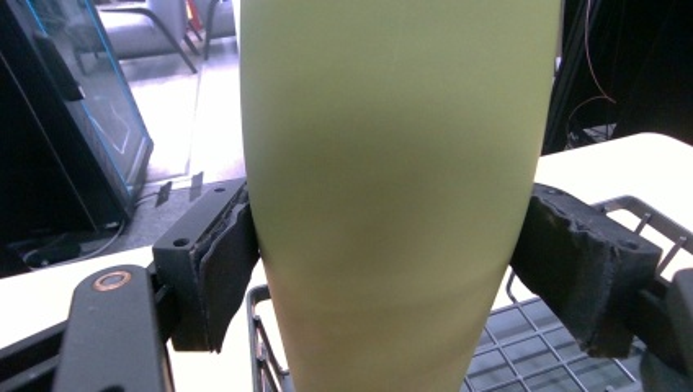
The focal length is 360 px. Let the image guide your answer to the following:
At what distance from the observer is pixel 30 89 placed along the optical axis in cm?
93.8

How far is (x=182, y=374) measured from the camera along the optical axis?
0.243 metres

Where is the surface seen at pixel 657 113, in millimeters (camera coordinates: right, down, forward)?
(1053, -281, 1192)

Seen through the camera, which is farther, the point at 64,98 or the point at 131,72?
the point at 131,72

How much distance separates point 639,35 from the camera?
1153 millimetres

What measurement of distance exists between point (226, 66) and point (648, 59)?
105.13 inches

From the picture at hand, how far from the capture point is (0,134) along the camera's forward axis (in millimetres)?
927

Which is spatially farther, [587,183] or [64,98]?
[64,98]

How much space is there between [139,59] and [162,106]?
0.684 metres

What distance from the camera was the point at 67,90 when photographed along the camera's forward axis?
40.34 inches

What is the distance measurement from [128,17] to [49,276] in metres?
2.718

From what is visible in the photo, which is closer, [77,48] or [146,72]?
[77,48]

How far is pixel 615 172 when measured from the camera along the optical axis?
408 mm

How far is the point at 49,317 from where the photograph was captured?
28.5cm

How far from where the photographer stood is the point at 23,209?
107.3 cm

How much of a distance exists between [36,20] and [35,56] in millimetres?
143

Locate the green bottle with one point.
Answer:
(393, 188)

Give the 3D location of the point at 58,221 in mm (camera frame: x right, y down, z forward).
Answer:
(-920, 80, 1121)
